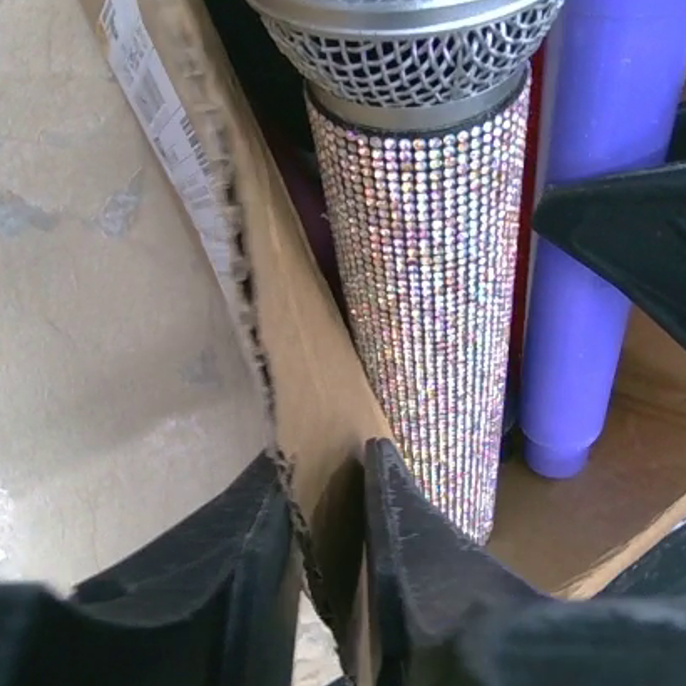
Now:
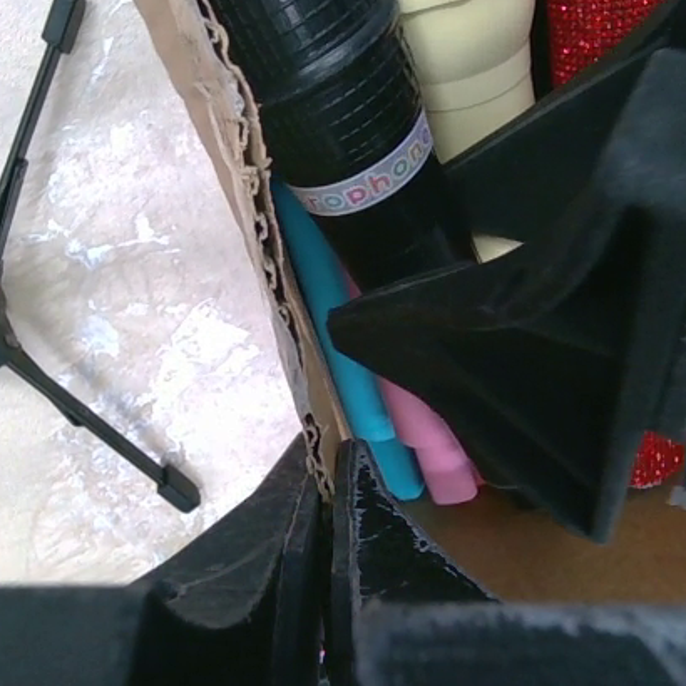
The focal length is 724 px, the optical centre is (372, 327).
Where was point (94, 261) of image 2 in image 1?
out of view
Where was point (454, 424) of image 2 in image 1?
moved
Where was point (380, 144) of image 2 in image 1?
moved
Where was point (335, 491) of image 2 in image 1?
on the gripper
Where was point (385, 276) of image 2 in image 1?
moved
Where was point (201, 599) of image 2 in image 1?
on the gripper
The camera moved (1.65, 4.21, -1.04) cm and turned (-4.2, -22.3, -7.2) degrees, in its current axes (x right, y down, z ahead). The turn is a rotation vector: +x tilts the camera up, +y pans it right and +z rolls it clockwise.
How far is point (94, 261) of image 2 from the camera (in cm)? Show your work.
In image 1: out of view, so can't triangulate
Depth by eye ~ 29.5 cm
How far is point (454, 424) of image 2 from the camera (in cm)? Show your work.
In image 1: it moved, so can't triangulate
Depth by eye ~ 16.4 cm
